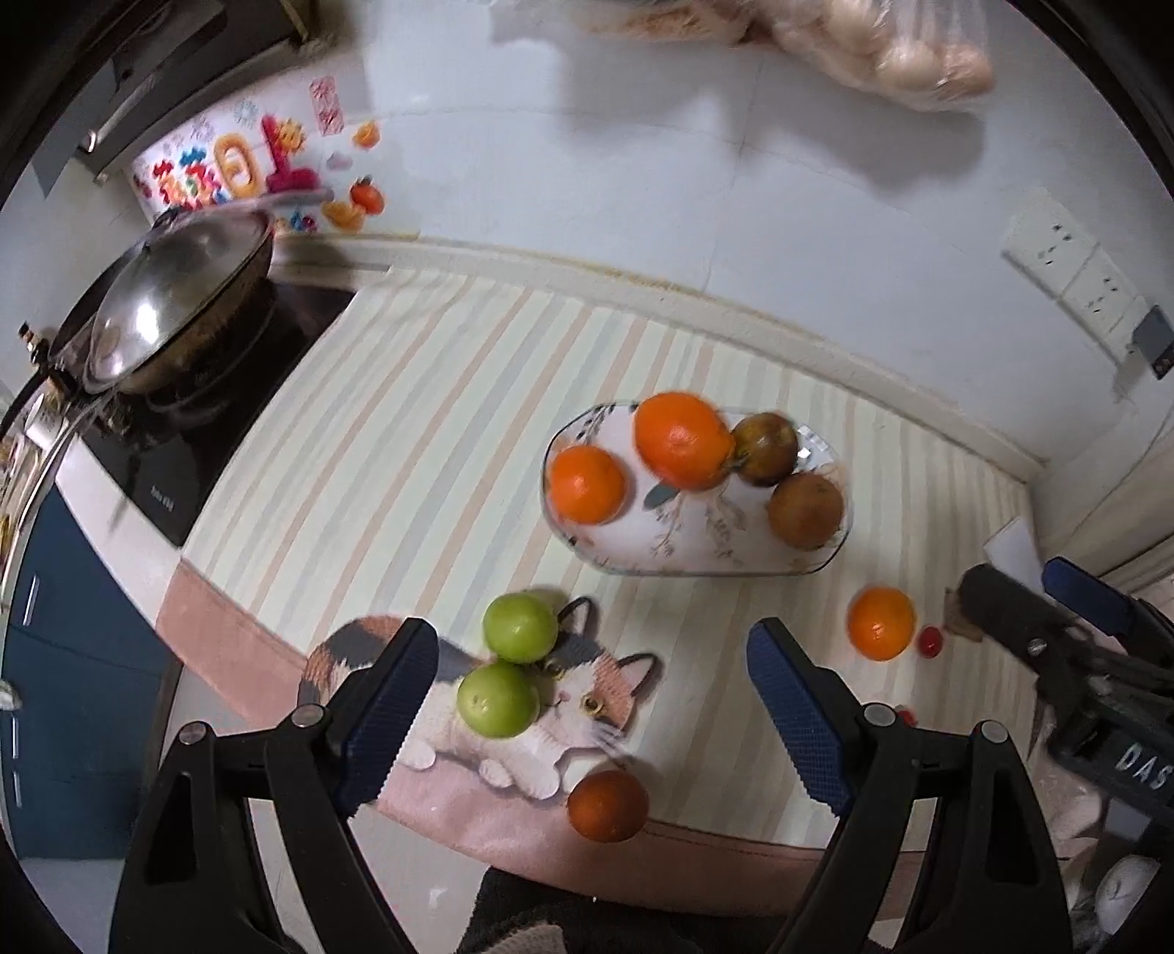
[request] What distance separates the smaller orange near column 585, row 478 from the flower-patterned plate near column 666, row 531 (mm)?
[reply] 91 millimeters.
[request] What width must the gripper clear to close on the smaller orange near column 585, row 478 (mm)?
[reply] 59 millimeters.
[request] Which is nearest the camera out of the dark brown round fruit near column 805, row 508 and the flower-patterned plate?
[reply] The dark brown round fruit.
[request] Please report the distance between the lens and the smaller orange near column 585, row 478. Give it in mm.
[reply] 325 millimeters.
